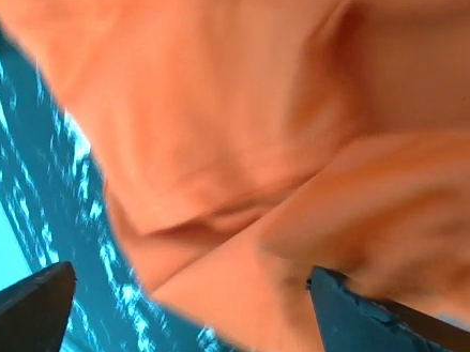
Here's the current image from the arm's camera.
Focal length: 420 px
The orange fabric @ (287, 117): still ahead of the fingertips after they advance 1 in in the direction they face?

Yes.

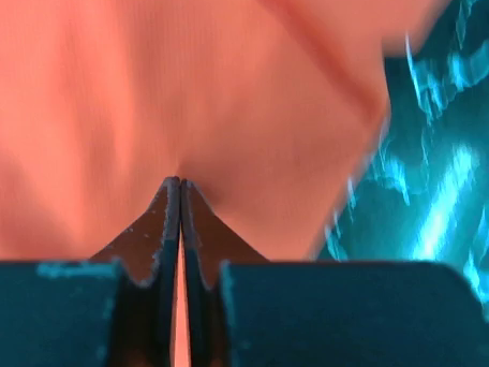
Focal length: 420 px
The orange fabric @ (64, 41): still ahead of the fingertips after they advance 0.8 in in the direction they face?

Yes.

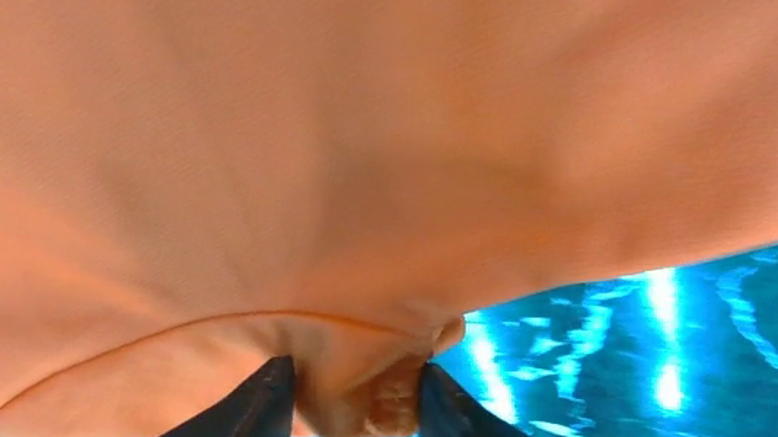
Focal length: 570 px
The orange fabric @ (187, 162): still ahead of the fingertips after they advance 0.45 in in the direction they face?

Yes.

